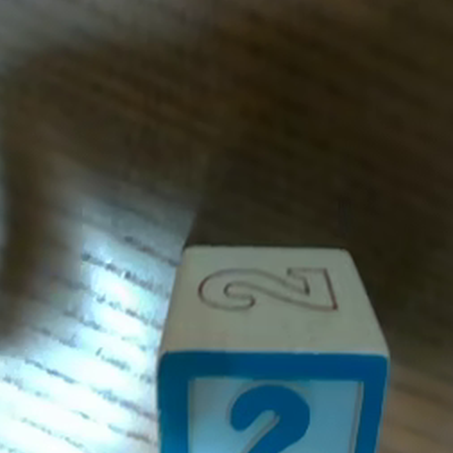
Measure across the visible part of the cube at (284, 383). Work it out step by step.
Physical size ~ 2.9 cm
Edge pixels: (158, 380), (383, 387)
Apparent size = sqrt((383 - 158)**2 + (387 - 380)**2) = 225 px
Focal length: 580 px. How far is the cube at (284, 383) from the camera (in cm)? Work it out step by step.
Depth = focal length * physical size / apparent size = 580 * 2.9 / 225 = 7.5 cm
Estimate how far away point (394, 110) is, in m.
0.09
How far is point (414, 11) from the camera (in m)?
0.09
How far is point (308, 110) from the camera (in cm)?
9.3
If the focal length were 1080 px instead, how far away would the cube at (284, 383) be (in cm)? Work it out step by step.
Depth = focal length * physical size / apparent size = 1080 * 2.9 / 225 = 13.9 cm
